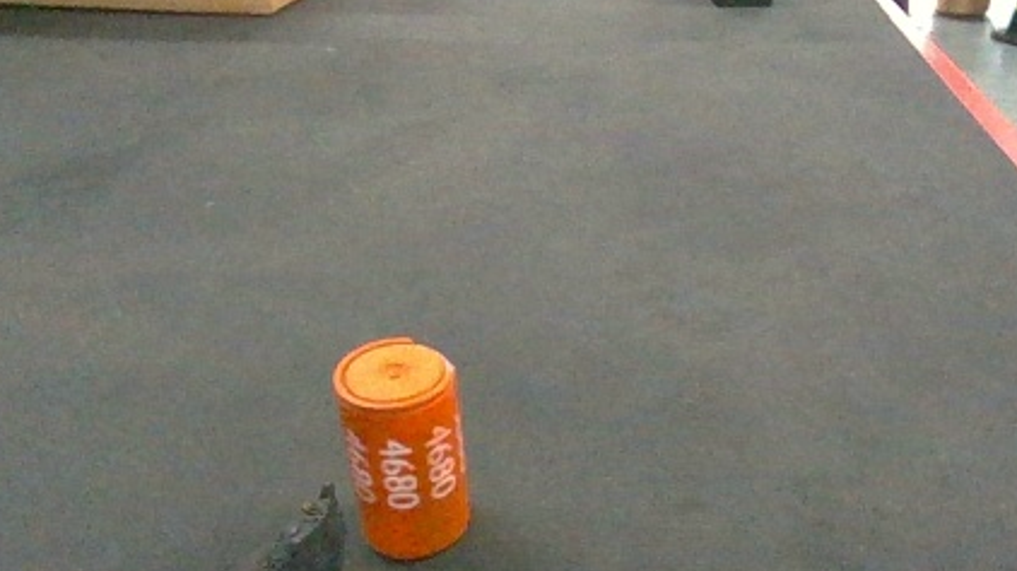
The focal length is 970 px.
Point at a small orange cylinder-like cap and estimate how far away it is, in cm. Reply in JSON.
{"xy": [398, 403], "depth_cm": 35.6}
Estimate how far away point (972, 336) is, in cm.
56.5
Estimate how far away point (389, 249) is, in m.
0.641
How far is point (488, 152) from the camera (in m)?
0.800
